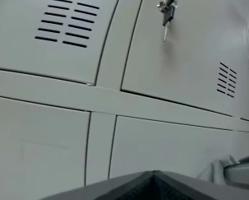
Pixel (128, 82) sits 15.7 centimeters from the camera.
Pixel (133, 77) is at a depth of 15.9 centimeters.
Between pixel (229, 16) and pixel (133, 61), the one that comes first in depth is pixel (133, 61).
